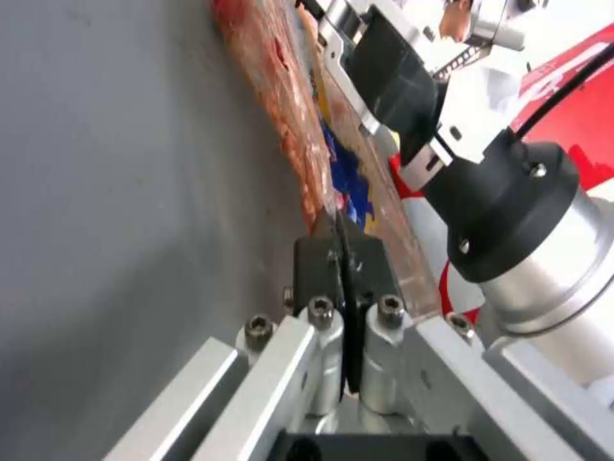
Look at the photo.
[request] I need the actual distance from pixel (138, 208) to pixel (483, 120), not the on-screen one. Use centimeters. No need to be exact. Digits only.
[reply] 14
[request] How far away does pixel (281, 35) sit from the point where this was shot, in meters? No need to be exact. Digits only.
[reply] 0.15
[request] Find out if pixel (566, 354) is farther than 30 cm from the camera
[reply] No.
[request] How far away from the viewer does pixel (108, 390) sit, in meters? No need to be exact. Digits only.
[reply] 0.08
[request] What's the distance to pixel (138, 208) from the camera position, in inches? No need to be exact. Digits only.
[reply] 4
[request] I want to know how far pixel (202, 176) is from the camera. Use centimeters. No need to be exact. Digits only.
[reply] 13
